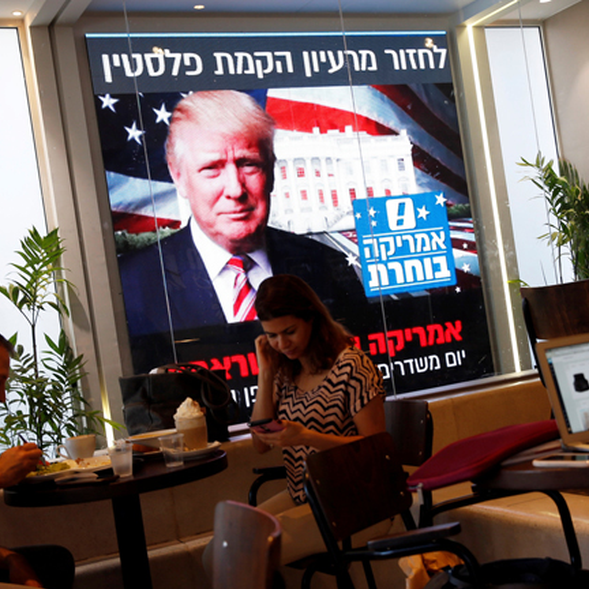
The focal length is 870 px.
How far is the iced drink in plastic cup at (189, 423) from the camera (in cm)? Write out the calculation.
Edge pixels: (187, 397), (194, 450)
Real size ≈ 18.3 cm
Size in pixels = sqrt((194 - 187)^2 + (450 - 397)^2) = 53 px
Distance from the camera = focal length * real size / size in pixels = 870 * 18.3 / 53 = 300.4 cm
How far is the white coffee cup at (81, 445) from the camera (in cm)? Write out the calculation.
Edge pixels: (63, 446), (95, 446)
Real size ≈ 11.2 cm
Size in pixels = 95 - 63 = 32 px
Distance from the camera = focal length * real size / size in pixels = 870 * 11.2 / 32 = 304.5 cm
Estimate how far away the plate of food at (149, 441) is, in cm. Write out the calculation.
Edge pixels: (127, 441), (177, 432)
Real size ≈ 18.8 cm
Size in pixels = sqrt((177 - 127)^2 + (441 - 432)^2) = 51 px
Distance from the camera = focal length * real size / size in pixels = 870 * 18.8 / 51 = 320.7 cm
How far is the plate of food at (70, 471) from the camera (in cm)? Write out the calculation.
Edge pixels: (26, 476), (111, 462)
Real size ≈ 26.9 cm
Size in pixels = sqrt((111 - 26)^2 + (476 - 462)^2) = 86 px
Distance from the camera = focal length * real size / size in pixels = 870 * 26.9 / 86 = 272.1 cm
